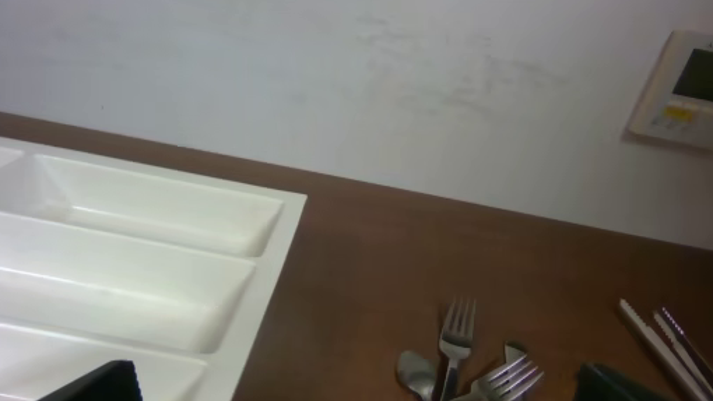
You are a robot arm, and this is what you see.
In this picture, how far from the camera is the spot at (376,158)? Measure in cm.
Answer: Somewhere near 61.3 centimetres.
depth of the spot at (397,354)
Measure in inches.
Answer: About 13.4 inches.
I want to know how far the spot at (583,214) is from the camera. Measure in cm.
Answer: I'd say 62.6 centimetres.
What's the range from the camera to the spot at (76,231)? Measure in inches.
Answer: 13.0 inches.
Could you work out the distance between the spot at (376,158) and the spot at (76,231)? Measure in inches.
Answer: About 14.8 inches apart.
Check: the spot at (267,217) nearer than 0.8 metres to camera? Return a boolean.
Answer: True
